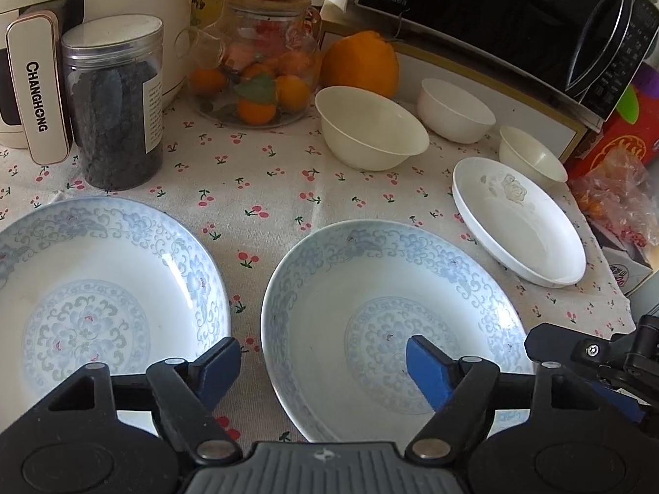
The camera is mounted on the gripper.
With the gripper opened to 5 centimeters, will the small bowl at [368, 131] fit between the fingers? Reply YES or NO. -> NO.
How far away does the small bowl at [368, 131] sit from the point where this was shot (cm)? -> 36.5 centimeters.
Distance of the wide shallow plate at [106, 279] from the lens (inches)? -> 7.5 inches.
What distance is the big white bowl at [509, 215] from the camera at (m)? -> 0.364 meters.
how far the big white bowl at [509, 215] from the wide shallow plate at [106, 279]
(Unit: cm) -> 38.3 centimeters.
